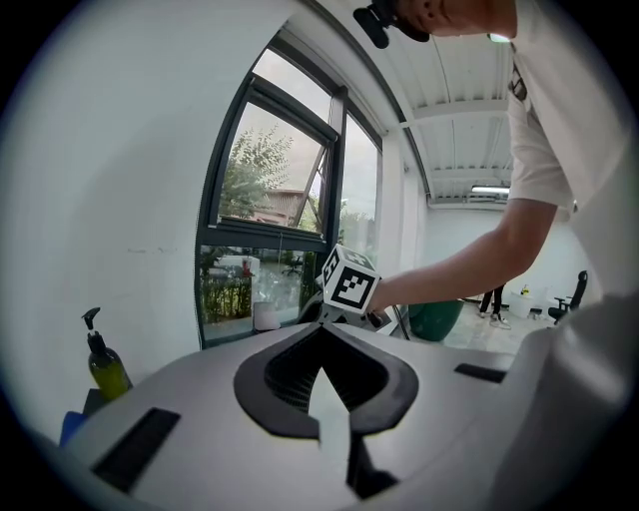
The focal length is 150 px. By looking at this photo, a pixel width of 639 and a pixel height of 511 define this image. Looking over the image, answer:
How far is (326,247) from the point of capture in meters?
1.01

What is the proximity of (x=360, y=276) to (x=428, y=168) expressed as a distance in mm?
3268

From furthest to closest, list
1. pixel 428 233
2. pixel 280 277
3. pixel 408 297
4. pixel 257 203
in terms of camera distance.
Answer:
pixel 428 233
pixel 280 277
pixel 257 203
pixel 408 297

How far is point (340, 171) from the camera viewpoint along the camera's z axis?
3.242ft

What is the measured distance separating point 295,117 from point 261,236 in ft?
2.52

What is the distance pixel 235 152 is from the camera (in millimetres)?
590

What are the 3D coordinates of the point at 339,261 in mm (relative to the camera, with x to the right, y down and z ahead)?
(26, 12, 206)

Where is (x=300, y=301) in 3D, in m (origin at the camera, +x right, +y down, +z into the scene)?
(-0.168, 0.395, 1.173)

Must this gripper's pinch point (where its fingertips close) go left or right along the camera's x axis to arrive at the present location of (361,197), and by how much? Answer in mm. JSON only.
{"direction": "right", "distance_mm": 460}

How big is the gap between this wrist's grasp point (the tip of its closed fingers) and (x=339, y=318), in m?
0.13

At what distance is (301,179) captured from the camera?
89.3 cm

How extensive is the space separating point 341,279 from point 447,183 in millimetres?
4292

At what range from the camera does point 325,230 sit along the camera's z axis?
1008 millimetres

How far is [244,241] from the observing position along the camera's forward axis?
62.3 cm

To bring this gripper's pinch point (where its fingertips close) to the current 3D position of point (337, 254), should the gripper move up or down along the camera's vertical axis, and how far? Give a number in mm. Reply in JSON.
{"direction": "up", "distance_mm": 52}

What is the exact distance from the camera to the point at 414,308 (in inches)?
70.03

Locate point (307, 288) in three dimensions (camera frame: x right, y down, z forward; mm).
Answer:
(-106, 276, 1130)

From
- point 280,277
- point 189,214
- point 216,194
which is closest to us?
point 189,214

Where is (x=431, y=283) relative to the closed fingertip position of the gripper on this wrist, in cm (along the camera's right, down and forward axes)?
(17.4, -0.2, 10.2)

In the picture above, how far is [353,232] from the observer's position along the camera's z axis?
159.2 cm

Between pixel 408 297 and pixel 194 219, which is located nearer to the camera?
pixel 408 297

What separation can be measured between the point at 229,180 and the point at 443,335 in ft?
8.89

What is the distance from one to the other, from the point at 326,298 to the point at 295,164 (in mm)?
904

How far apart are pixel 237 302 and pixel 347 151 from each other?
1.62 m

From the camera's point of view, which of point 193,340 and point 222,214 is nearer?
point 193,340

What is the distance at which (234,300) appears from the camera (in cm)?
81.3

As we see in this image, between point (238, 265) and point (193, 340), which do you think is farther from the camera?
point (238, 265)
